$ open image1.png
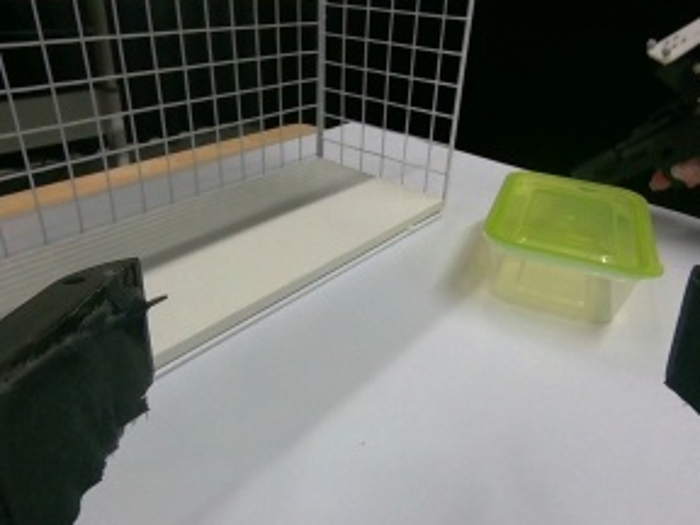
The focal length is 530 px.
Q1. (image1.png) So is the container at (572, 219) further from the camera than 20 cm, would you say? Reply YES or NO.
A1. YES

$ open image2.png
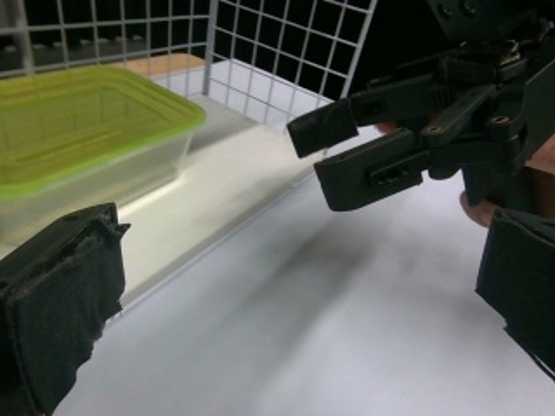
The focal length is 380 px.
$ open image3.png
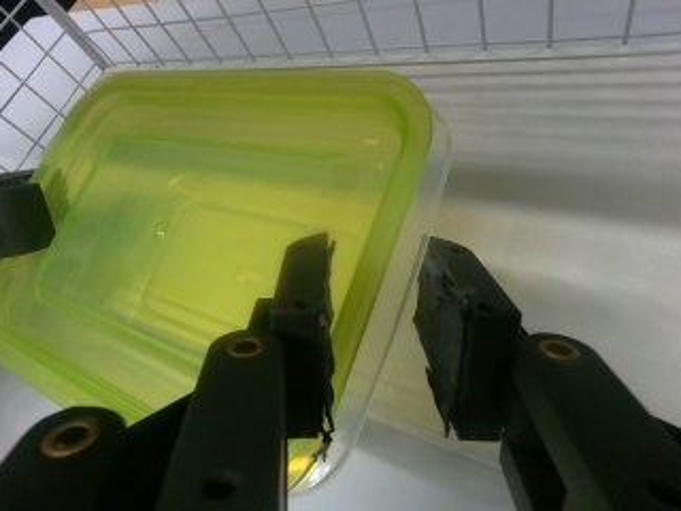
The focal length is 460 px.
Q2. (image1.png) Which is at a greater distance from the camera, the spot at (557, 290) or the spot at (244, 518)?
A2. the spot at (557, 290)

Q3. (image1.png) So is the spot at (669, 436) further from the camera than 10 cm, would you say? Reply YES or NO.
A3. YES

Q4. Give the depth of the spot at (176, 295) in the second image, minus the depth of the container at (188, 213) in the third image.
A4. 4.8 cm

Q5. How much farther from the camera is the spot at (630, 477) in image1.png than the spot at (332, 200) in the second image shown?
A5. 8.4 cm

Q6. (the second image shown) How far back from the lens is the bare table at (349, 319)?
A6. 23.1 cm

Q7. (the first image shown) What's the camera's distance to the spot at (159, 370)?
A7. 28.3 cm

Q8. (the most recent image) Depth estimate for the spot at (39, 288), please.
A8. 16.7 cm

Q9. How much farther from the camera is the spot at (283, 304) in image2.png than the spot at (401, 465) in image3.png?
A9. 8.6 cm

